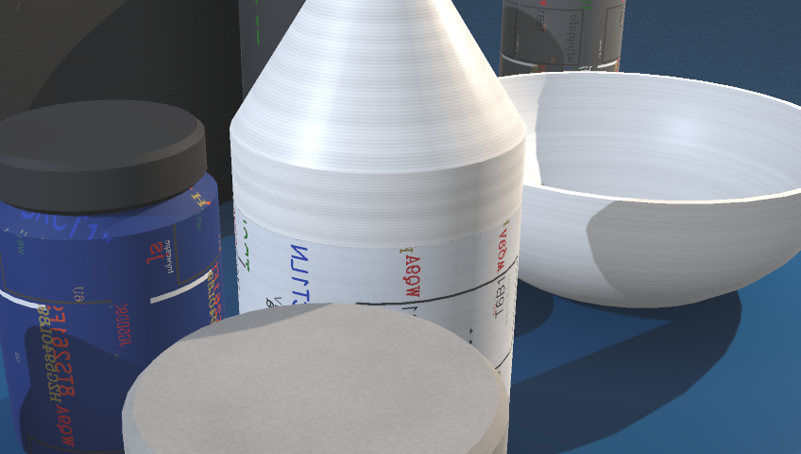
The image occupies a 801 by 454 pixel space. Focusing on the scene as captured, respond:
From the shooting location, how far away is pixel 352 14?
0.697ft

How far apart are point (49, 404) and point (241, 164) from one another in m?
0.110

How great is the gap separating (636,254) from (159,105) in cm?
16.6

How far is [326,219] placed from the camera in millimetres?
212

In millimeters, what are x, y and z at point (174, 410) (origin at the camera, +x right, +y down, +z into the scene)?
(-37, 30, 165)

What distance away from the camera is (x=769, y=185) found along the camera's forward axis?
0.449 metres

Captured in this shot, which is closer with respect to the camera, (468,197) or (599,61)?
(468,197)

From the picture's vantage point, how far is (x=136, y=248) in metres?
0.271

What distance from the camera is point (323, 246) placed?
8.44 inches

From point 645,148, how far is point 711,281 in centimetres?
14.2

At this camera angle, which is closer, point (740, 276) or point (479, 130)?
point (479, 130)

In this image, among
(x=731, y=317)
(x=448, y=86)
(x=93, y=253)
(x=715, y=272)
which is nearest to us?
(x=448, y=86)

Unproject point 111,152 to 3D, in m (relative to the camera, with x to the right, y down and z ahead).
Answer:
(-0.076, -0.020, 0.268)

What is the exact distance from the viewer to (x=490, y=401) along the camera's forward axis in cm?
16.8

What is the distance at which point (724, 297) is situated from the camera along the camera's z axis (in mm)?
416

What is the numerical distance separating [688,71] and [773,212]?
3.087 meters

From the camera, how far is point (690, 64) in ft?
11.045
